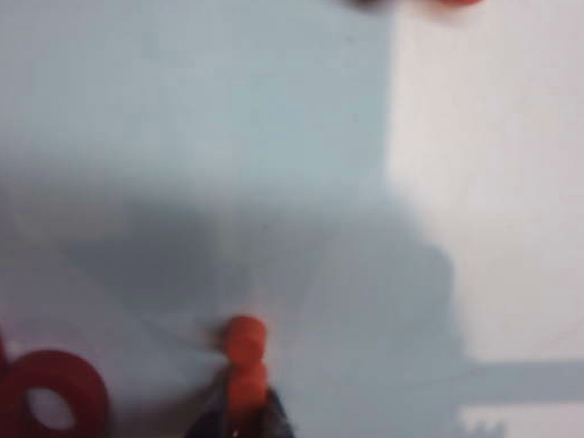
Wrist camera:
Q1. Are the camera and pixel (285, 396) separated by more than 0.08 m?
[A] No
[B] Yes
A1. [B]

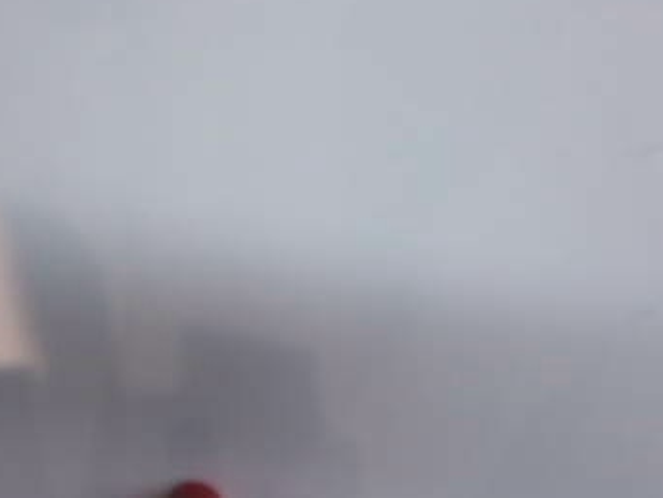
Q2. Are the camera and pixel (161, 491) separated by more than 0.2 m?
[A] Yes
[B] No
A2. [B]

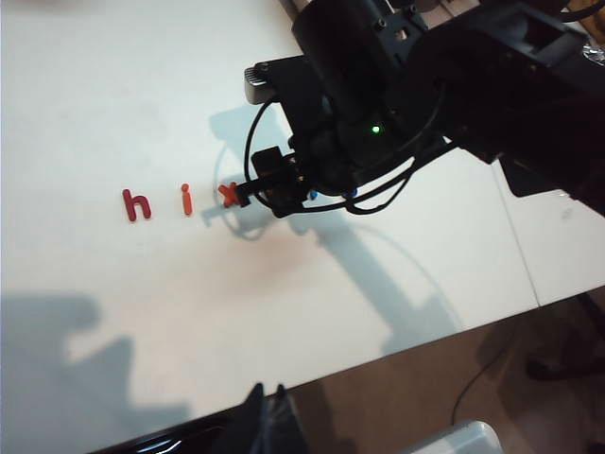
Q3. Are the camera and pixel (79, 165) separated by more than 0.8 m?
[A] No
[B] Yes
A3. [A]

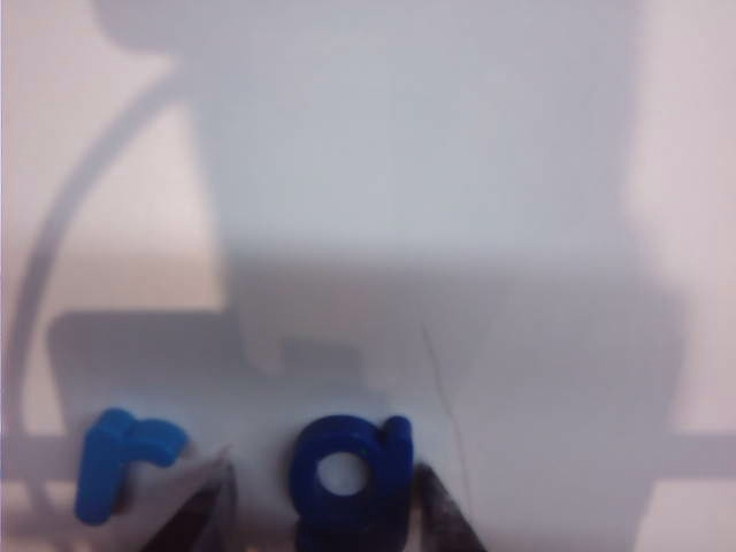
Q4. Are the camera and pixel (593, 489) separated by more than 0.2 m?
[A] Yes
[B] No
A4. [B]

